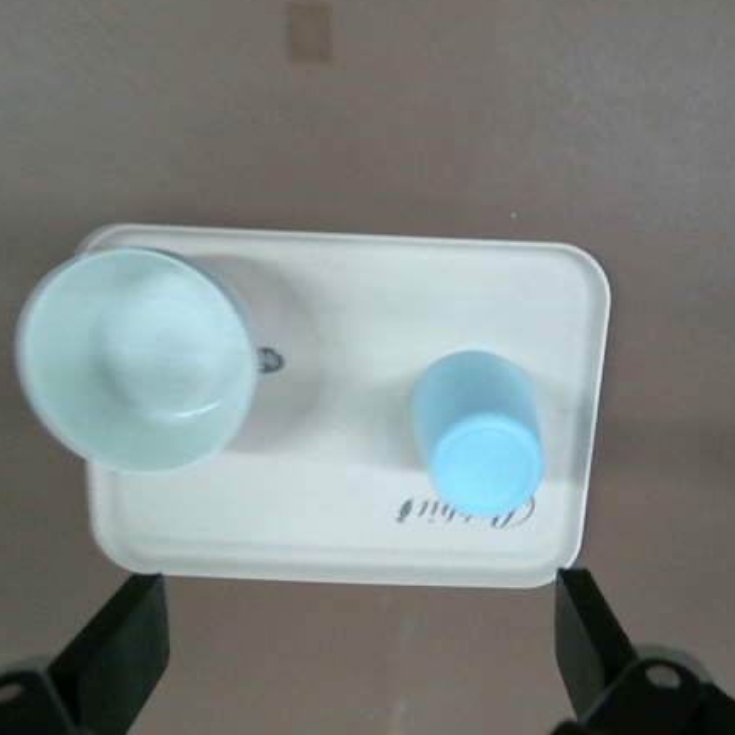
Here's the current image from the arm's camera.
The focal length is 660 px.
If someone blew on the wider pale cup seen at 138,359 from the side facing the middle of the photo, which way would it drift in the image, right or left?
=> left
Laying a cloth over one half of the frame, right or left, which half leaves the wider pale cup seen at 138,359 covered?
=> left
